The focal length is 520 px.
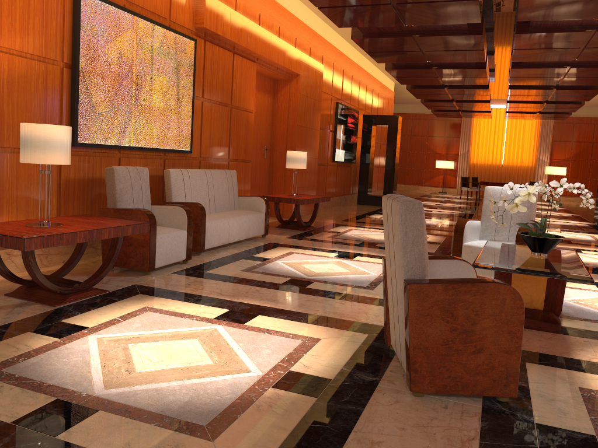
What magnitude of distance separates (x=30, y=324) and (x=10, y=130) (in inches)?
72.3

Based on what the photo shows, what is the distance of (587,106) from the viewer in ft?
73.1

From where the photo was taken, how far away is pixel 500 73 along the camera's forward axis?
15.9m

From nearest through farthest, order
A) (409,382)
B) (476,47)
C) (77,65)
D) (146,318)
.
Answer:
(409,382) < (146,318) < (77,65) < (476,47)

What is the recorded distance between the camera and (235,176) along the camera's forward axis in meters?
7.31

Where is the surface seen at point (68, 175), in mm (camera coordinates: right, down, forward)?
(-2171, -259, 4876)

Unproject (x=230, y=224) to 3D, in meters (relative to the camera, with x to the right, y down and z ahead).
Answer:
(-0.83, 0.26, 6.32)

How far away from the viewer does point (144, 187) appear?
521cm

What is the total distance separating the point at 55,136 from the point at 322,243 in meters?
4.19

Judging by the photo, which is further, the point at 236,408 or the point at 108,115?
the point at 108,115

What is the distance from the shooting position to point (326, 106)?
11.8 m

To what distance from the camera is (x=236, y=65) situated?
772cm

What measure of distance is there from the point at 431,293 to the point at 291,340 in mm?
1113

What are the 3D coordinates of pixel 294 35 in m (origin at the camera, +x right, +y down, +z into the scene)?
(-0.09, -3.15, 9.73)

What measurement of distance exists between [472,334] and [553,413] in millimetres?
531

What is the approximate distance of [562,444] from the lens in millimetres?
2169

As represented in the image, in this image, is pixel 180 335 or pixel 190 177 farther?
pixel 190 177

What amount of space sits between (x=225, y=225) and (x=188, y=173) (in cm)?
77

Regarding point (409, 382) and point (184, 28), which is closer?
point (409, 382)

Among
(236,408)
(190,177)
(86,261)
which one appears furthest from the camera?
(190,177)

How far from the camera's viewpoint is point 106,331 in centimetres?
319

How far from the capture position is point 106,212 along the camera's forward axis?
4.77m

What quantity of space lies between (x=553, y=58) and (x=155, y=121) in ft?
24.7
